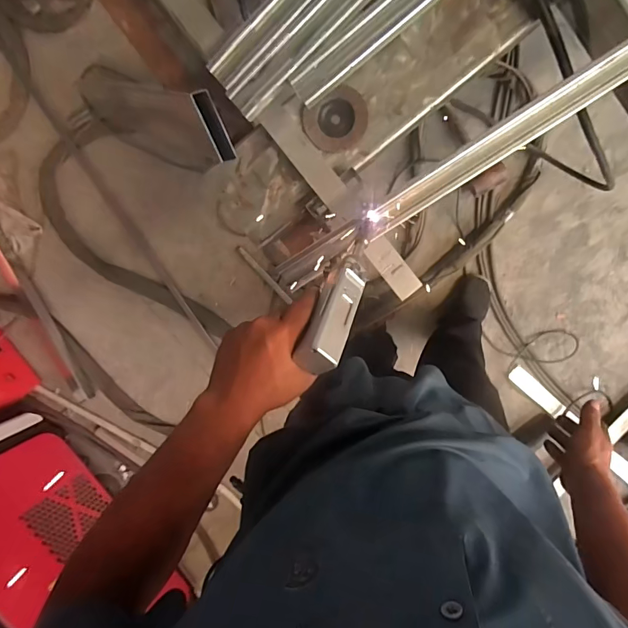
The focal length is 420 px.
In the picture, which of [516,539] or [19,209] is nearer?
[516,539]

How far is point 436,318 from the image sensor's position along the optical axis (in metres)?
1.306

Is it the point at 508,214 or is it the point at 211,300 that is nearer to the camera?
the point at 508,214

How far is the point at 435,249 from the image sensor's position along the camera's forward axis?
52.35 inches

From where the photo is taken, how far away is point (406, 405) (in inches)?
18.30

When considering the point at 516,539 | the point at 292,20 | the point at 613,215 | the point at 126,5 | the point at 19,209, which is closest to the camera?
the point at 516,539

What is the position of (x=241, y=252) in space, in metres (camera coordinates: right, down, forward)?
(-0.226, -0.198, 1.398)

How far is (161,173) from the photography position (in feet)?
4.964

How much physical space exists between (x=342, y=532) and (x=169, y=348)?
138.4 cm

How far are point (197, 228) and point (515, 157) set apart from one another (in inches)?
40.28

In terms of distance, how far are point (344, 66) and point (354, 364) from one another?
38.3 centimetres

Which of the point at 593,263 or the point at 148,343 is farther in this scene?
the point at 148,343

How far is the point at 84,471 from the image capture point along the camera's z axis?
1.493m

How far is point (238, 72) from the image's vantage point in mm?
556

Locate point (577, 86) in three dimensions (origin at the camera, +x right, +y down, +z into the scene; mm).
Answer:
(323, -278, 497)

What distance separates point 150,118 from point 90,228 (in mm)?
425

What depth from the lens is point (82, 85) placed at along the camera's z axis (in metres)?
1.403

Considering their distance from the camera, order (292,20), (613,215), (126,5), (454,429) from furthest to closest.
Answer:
1. (613,215)
2. (126,5)
3. (292,20)
4. (454,429)

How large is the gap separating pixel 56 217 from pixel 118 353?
50.3cm

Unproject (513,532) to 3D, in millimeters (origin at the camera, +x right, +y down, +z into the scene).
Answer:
(152, 166, 307)

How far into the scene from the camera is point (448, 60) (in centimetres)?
63.0

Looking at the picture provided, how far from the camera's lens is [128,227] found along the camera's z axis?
1.507 meters

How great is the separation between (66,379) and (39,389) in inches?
5.88
